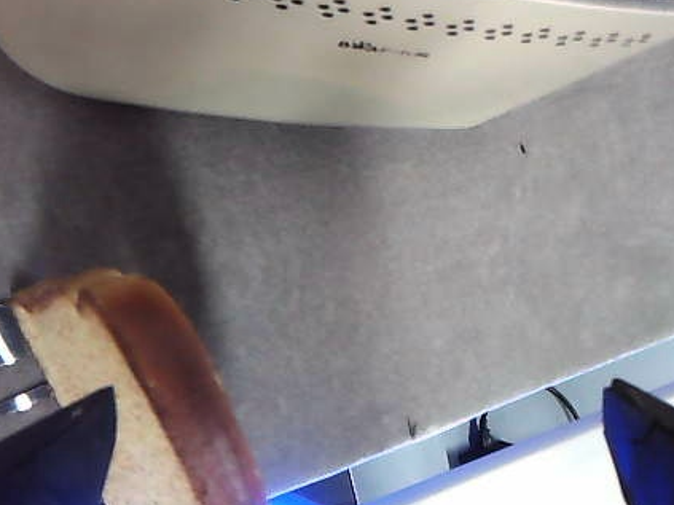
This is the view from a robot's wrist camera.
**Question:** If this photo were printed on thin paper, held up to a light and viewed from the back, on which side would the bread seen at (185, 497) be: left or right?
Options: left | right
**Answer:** right

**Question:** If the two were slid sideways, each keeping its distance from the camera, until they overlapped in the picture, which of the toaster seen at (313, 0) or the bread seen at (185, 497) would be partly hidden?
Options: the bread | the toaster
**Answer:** the toaster

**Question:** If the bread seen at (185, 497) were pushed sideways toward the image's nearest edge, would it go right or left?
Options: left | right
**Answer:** left

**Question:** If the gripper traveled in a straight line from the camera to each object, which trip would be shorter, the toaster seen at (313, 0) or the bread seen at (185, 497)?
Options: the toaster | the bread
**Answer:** the bread

